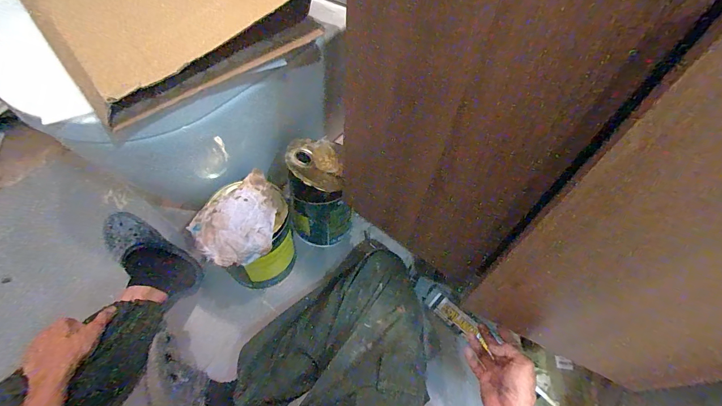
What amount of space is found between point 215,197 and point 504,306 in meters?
0.619

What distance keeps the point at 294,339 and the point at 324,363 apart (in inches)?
3.39

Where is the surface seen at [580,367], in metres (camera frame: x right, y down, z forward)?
(0.453, 0.342, 0.712)

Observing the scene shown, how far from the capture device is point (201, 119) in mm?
531

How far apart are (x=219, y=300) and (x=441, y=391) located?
0.507 m

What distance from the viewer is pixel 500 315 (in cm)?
69.8

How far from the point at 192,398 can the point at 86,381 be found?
16.2cm

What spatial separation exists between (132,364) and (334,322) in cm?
35.5

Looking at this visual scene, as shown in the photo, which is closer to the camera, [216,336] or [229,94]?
[229,94]

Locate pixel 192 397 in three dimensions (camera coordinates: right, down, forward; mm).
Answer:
(-295, 342, 583)

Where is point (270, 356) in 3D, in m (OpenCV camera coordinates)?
(-0.172, 0.291, 0.635)

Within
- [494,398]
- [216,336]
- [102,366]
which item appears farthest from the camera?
[216,336]

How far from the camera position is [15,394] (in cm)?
45.2

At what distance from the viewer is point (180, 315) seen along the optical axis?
0.702 m

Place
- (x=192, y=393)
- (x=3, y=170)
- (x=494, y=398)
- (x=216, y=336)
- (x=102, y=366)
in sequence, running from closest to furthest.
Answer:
(x=494, y=398) → (x=102, y=366) → (x=192, y=393) → (x=216, y=336) → (x=3, y=170)

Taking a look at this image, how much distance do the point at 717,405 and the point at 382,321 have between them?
1.500 ft

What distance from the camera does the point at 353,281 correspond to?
0.680m

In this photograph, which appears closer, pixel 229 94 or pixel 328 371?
pixel 229 94

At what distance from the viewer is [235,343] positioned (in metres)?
0.714

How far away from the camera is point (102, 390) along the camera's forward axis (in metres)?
0.516

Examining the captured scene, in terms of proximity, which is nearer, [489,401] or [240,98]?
[489,401]

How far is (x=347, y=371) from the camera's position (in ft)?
1.880

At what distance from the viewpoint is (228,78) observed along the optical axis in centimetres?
47.7
